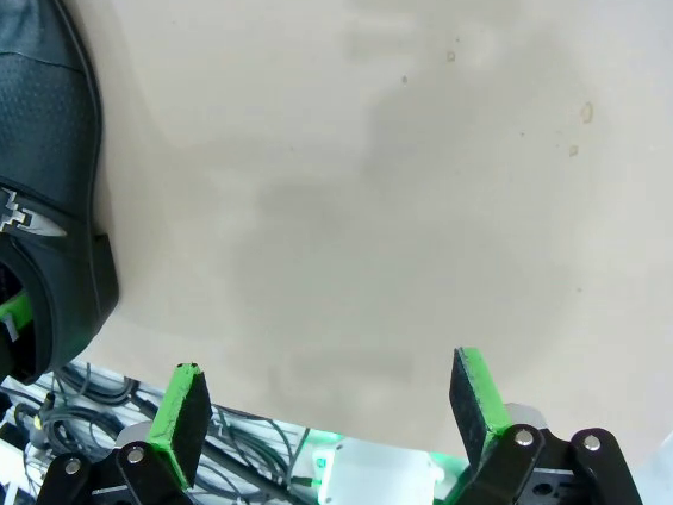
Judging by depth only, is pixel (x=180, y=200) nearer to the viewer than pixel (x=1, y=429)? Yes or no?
Yes.
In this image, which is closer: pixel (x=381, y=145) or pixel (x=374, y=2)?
The nearer one is pixel (x=374, y=2).
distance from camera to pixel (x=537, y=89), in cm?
Maybe 19.4 cm.
